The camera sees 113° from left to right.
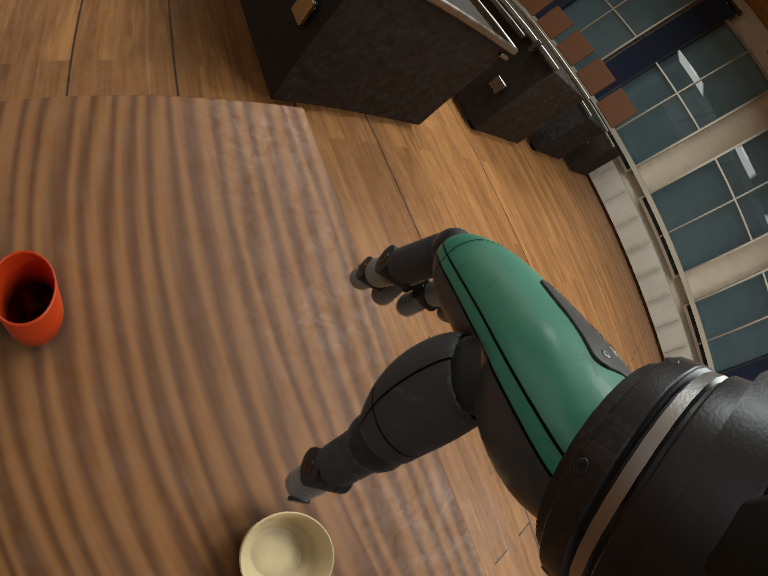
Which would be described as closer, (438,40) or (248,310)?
(248,310)

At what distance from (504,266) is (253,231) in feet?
1.954

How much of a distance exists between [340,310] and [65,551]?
0.588 m

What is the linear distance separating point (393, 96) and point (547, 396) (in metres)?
2.304

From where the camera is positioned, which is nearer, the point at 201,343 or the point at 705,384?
the point at 705,384

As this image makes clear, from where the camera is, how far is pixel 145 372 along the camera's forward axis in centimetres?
44.8

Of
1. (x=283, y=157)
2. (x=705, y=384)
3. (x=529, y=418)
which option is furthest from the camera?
(x=283, y=157)

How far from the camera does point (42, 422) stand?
33.2 cm

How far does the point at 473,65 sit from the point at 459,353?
237.4 cm

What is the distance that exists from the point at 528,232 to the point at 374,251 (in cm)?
181.1

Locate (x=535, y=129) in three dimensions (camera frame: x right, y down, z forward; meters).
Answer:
(1.517, -1.587, 3.495)

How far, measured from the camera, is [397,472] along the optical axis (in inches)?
25.23

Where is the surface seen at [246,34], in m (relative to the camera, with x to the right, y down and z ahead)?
(-0.809, -1.491, 1.866)

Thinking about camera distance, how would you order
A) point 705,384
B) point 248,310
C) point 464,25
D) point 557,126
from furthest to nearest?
1. point 557,126
2. point 464,25
3. point 248,310
4. point 705,384

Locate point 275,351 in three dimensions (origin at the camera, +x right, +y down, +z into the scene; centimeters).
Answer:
(-16.9, 9.9, 58.8)

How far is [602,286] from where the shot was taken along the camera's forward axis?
4.048 meters

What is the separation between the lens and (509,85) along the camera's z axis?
2800 mm

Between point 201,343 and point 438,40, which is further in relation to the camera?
point 438,40

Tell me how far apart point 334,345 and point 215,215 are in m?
0.300

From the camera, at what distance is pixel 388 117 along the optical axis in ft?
7.496

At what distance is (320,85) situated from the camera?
1763 mm

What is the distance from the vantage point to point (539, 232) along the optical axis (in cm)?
329.4

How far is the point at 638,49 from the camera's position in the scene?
4419 millimetres
